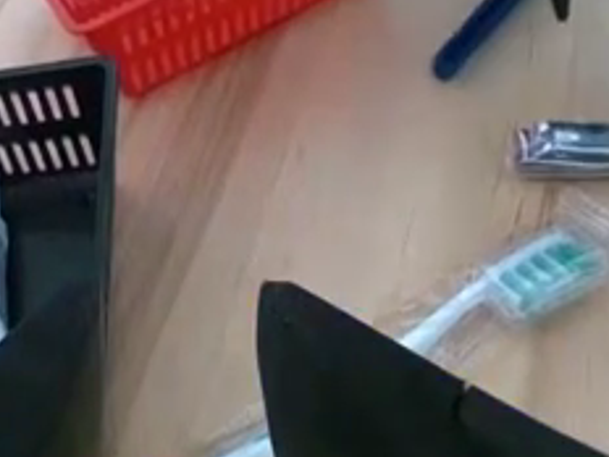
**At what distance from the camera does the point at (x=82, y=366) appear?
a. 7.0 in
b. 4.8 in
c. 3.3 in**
c. 3.3 in

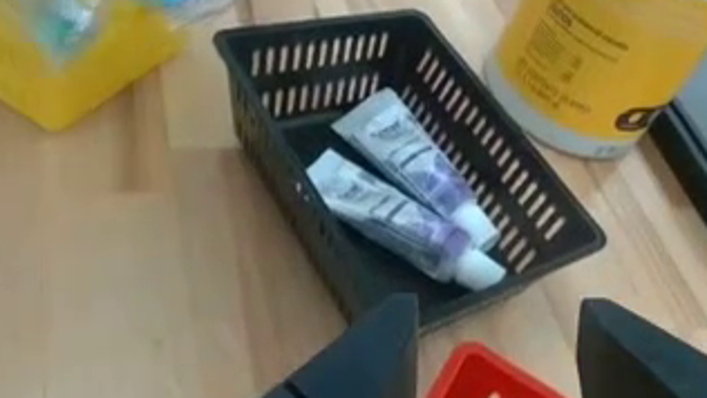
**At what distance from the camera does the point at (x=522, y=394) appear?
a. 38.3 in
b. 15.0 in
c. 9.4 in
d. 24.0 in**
c. 9.4 in

